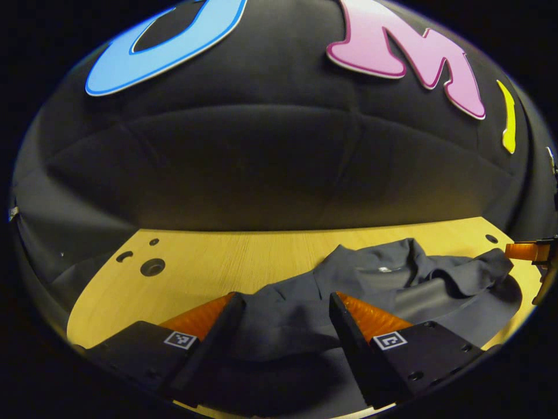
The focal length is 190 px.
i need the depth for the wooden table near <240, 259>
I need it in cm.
The camera sees the wooden table near <240, 259> at a depth of 30.5 centimetres.
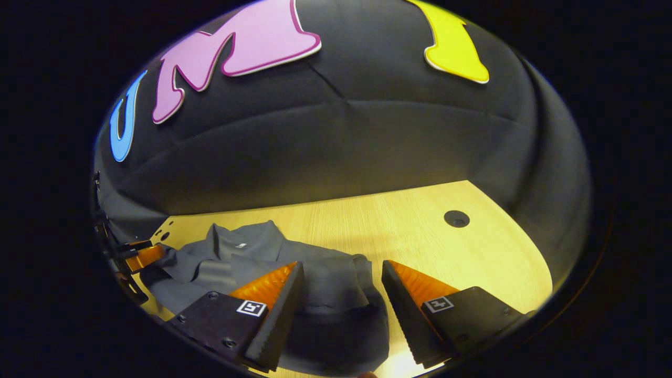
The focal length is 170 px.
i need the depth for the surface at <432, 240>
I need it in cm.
The camera sees the surface at <432, 240> at a depth of 23.4 centimetres.
